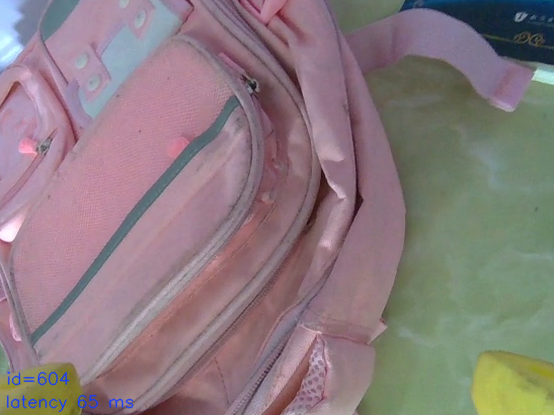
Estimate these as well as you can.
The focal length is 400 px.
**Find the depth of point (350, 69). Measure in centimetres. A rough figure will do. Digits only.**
21

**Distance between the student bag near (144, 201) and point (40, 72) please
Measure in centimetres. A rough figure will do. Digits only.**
22

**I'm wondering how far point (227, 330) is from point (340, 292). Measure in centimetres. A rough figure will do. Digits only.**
6

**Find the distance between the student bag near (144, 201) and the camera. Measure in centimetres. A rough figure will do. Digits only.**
23

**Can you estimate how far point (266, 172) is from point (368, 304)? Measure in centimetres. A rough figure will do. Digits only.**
8

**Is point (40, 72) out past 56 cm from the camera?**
no

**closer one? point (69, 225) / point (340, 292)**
point (340, 292)

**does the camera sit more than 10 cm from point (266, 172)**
yes

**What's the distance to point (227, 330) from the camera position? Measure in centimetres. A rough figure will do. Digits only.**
20

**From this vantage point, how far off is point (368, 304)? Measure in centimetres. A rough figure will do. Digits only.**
18

